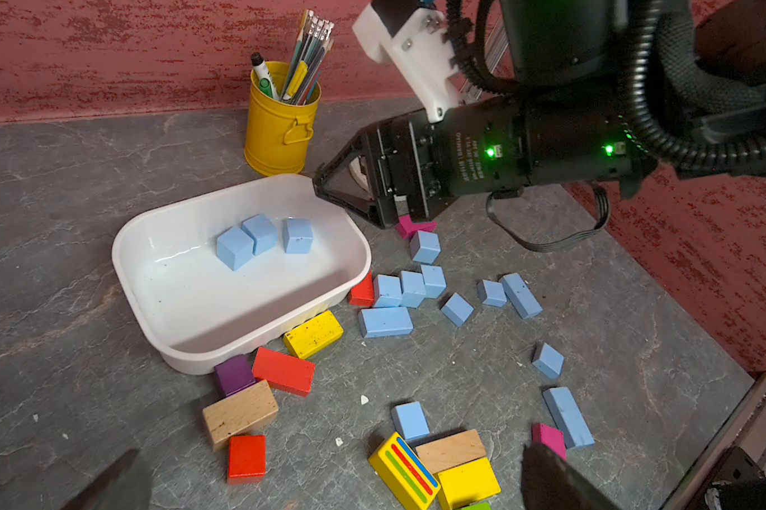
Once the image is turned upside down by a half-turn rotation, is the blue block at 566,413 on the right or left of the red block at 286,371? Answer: Left.
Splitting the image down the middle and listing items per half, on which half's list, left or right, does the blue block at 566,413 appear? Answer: Right.
